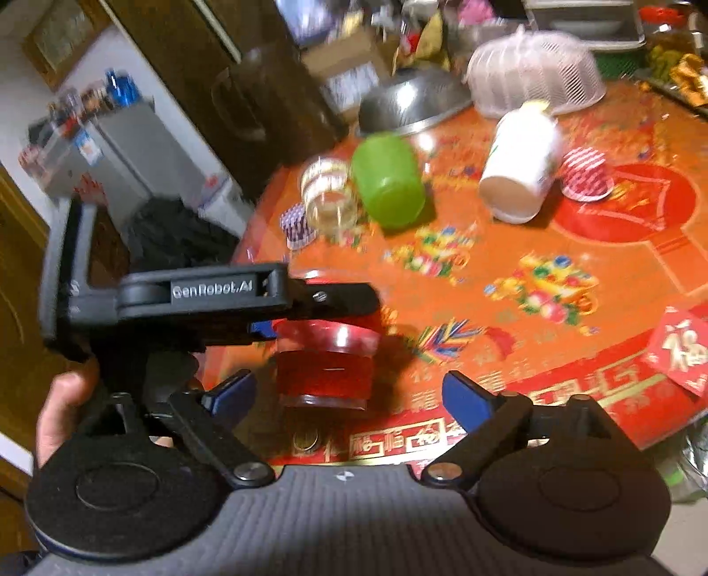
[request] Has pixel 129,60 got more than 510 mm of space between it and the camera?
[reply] yes
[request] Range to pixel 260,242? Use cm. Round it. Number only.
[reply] 45
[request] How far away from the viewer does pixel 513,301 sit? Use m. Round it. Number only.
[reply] 0.20
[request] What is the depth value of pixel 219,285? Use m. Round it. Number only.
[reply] 0.12
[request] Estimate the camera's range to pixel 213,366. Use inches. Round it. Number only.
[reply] 12
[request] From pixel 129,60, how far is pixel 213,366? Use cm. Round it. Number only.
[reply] 190
